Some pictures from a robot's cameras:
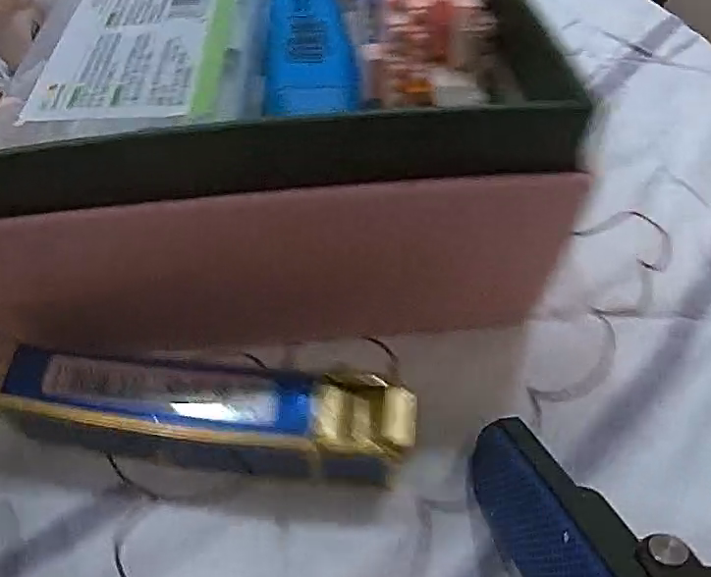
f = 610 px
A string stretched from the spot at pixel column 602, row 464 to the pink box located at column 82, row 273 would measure 4.3 inches.
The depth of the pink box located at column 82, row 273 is 3.9 inches.
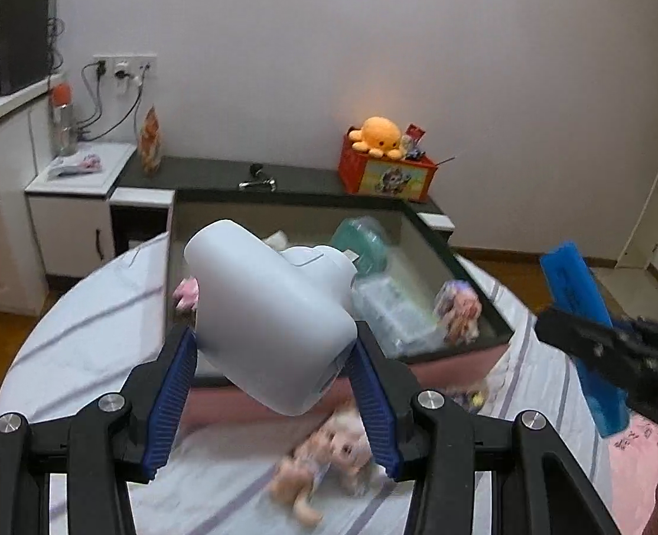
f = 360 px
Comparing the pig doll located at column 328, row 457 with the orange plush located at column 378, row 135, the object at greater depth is the orange plush.
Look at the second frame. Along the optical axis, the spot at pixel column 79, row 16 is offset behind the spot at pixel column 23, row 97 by 4.7 inches.
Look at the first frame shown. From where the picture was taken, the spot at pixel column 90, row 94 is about 4.7 inches away.
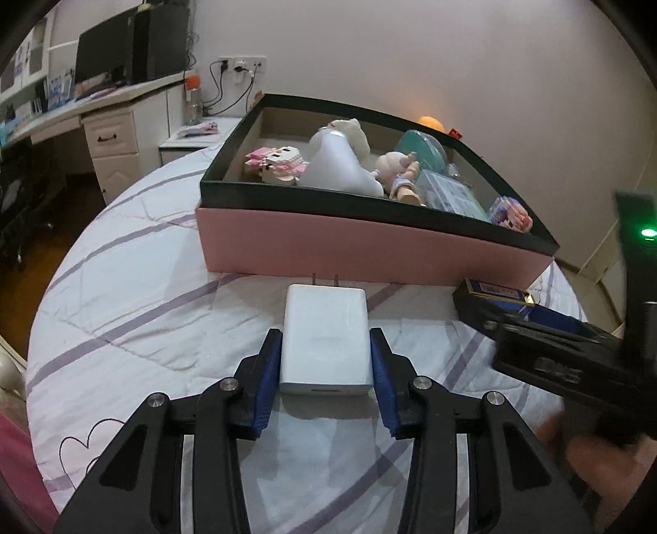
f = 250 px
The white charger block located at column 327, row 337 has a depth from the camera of 4.2 inches.
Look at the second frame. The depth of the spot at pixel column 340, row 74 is 48.3 inches.
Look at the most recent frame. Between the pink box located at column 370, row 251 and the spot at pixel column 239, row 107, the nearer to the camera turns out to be the pink box located at column 370, row 251.
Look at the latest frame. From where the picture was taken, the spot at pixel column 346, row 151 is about 6.3 inches away.
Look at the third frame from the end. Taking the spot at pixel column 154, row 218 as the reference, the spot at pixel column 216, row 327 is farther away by 1.1 inches.
